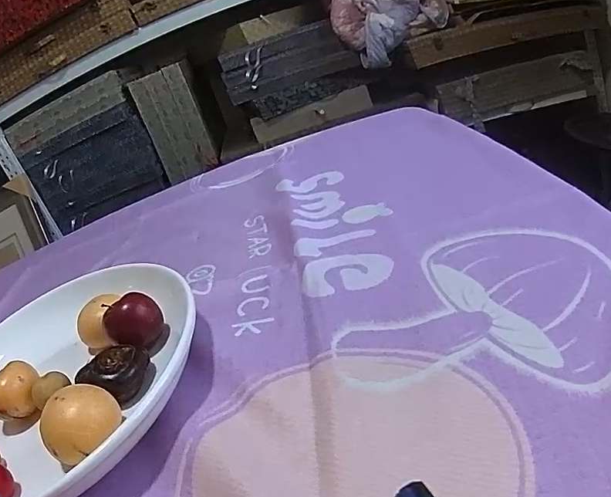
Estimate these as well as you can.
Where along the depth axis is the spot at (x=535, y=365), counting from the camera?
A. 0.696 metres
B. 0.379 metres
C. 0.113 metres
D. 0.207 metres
D
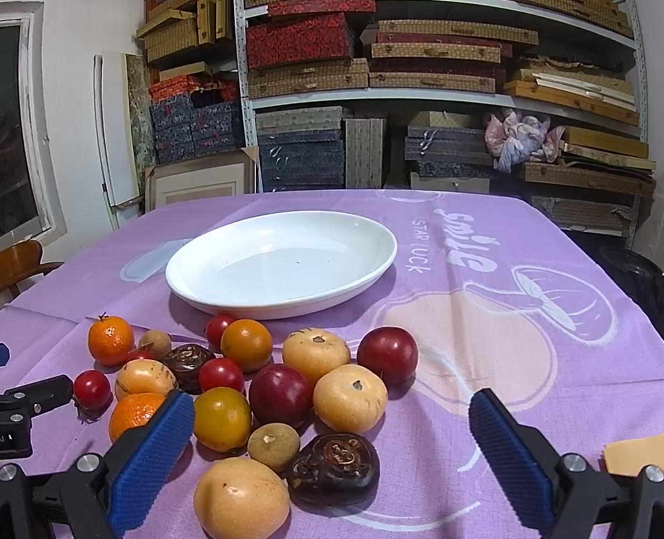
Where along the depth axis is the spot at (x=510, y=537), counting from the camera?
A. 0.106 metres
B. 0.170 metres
A
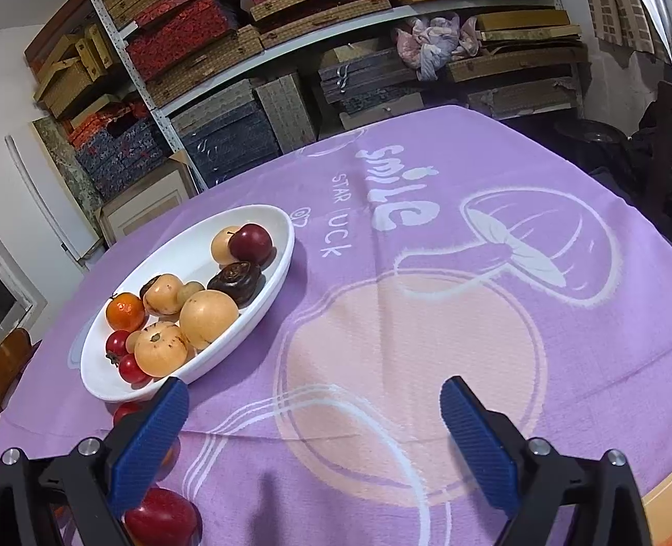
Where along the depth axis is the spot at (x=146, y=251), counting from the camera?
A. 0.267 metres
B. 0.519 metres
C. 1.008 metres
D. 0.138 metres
B
